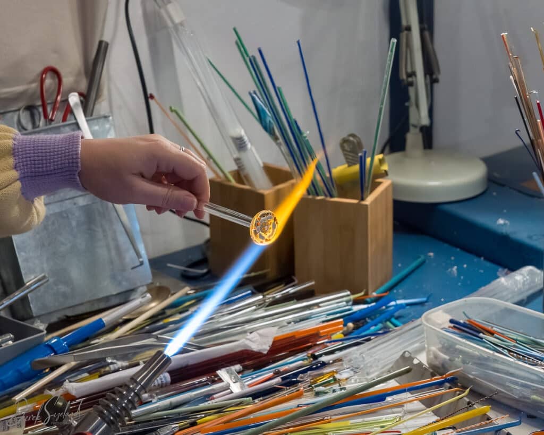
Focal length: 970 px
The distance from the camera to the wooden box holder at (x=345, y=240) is 1.34 metres.
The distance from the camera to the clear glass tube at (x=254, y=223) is 1.06 metres.
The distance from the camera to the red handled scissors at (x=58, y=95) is 1.35 metres.
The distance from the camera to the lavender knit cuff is 1.05 metres.
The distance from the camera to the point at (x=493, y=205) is 1.52 metres.
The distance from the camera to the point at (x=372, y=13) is 1.68 metres.
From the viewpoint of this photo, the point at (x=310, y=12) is 1.61 metres away.
